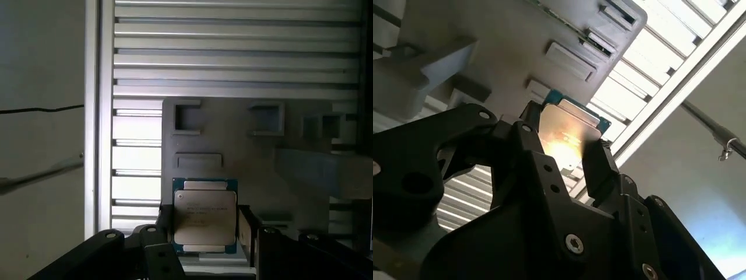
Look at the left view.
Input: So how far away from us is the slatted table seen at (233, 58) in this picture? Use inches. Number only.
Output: 11.7
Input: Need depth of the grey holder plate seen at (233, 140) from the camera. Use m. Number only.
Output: 0.294
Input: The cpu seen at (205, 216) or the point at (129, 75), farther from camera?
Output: point at (129, 75)
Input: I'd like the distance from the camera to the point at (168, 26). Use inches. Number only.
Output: 11.7
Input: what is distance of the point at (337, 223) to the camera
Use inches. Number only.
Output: 11.9
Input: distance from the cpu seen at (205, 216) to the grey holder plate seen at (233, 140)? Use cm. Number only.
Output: 15.4
